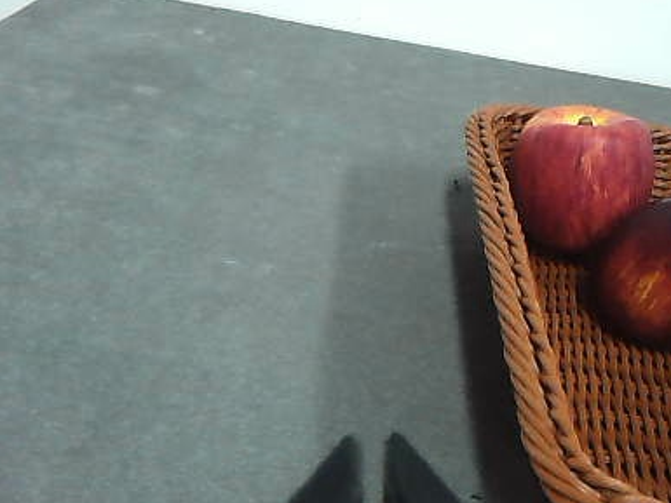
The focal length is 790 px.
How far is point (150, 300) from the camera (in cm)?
33.4
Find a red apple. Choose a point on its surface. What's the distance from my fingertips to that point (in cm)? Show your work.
Where the fingertips would meet: pixel (380, 458), depth ≈ 12.3 cm
Red apple: pixel (582, 159), depth ≈ 36.5 cm
Forward = object depth - fingertip depth = 36.5 - 12.3 = 24.2 cm
Right of the fingertips ≈ 9.5 cm
Down from the fingertips ≈ -8.0 cm
Straight-line distance = √(forward² + right² + down²) = √(24.2² + 9.5² + (-8.0)²) = 27.2 cm
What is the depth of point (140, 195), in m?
0.406
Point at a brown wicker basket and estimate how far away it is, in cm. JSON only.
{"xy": [623, 441], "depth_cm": 29.3}
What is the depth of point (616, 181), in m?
0.366
